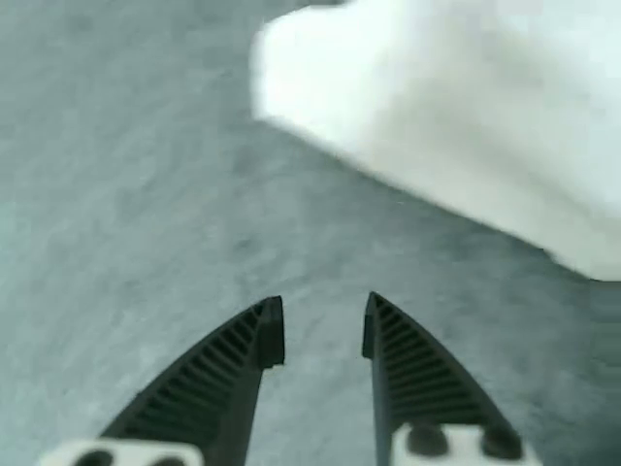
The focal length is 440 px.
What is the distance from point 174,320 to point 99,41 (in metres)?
0.15

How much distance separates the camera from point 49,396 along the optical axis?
0.834 ft

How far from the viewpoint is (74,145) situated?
0.788 ft

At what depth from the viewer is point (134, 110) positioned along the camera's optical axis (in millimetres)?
232

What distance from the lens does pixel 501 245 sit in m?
0.20

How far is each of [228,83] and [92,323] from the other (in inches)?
5.93

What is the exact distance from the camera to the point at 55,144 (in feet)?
0.80

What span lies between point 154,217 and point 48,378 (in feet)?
0.38

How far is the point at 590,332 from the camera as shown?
192 millimetres

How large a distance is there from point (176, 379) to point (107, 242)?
0.551 feet

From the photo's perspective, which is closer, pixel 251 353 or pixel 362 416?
pixel 251 353

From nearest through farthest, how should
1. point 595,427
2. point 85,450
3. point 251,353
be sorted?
point 85,450
point 251,353
point 595,427

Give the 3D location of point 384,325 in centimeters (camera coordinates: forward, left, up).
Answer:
(11.5, -2.0, -2.4)

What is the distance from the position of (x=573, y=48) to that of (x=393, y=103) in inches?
3.07

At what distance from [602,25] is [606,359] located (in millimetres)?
143

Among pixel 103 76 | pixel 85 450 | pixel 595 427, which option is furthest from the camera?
pixel 103 76

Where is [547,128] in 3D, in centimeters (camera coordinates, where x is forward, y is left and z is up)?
(19.1, -10.4, 4.5)

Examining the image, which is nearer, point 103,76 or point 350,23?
point 350,23

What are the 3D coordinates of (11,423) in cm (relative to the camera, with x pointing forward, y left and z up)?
(26.1, 17.9, -11.4)

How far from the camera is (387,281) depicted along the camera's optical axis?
8.22 inches

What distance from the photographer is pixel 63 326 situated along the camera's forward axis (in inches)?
9.80

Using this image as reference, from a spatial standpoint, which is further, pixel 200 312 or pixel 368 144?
pixel 200 312

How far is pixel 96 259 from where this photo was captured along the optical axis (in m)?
0.24
